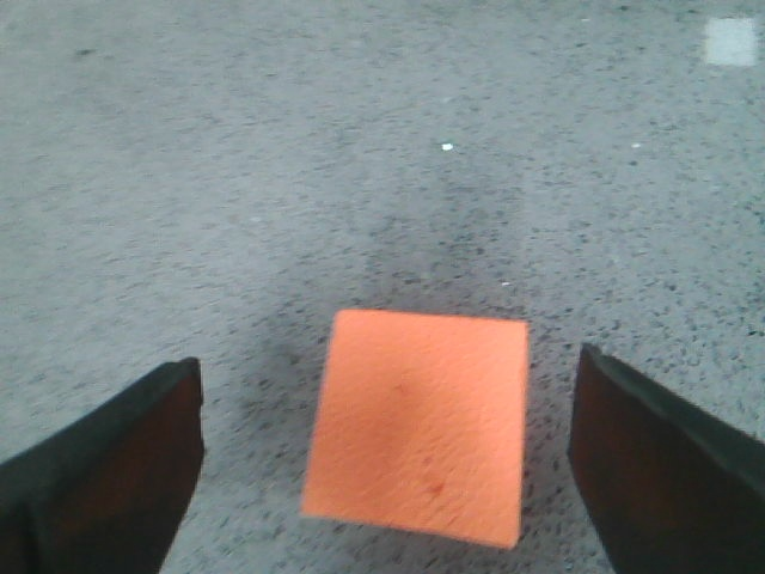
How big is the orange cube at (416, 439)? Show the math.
Actual size: about 5.9 cm
Edges: (410, 529), (426, 314)
Size in pixels = sqrt((426 - 410)^2 + (529 - 314)^2) = 216 px
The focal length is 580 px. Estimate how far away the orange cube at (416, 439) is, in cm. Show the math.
Depth = focal length * actual size / size in pixels = 580 * 5.9 / 216 = 15.8 cm
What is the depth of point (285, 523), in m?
0.226
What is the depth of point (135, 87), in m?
0.336
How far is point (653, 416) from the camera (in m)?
0.084
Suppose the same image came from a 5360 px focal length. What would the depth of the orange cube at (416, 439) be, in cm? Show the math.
Depth = focal length * actual size / size in pixels = 5360 * 5.9 / 216 = 146.4 cm
